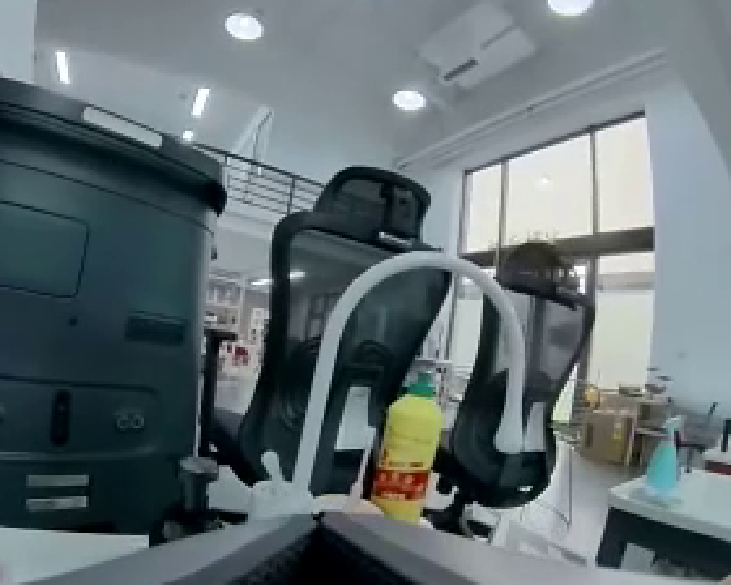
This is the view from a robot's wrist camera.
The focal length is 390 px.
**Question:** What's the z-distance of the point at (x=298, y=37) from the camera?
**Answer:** About 494.9 cm

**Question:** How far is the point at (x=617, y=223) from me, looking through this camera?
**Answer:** About 474.1 cm

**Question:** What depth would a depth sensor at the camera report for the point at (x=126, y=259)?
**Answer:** About 56.6 cm

